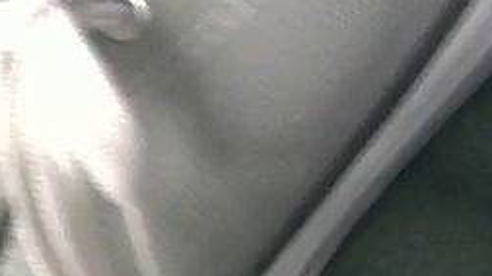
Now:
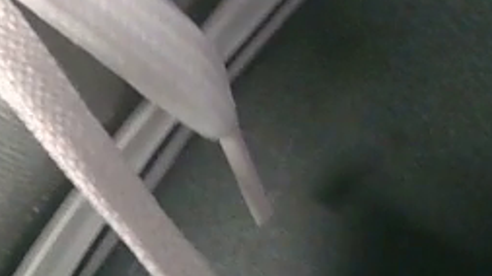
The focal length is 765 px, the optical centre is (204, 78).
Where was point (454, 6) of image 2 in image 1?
out of view
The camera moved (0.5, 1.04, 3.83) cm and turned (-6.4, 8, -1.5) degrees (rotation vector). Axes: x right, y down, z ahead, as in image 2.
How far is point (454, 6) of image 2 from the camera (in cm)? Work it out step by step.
Match in image 1: out of view, so can't triangulate
Estimated depth ≈ 10.9 cm
